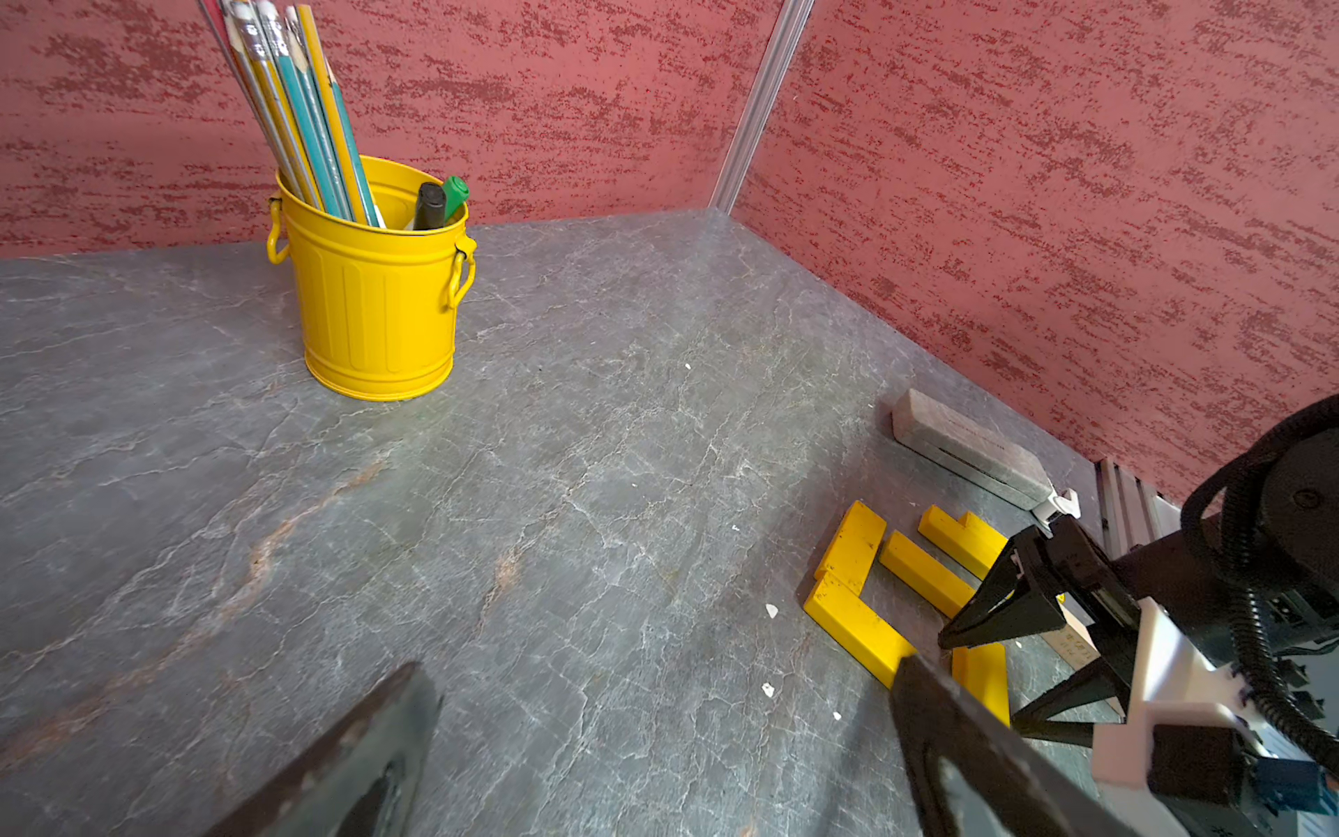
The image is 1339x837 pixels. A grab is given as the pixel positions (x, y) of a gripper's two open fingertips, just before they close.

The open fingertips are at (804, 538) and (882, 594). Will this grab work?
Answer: Yes

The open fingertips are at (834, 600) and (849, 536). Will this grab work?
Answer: No

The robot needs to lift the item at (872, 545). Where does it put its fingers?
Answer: [[815, 539], [873, 589]]

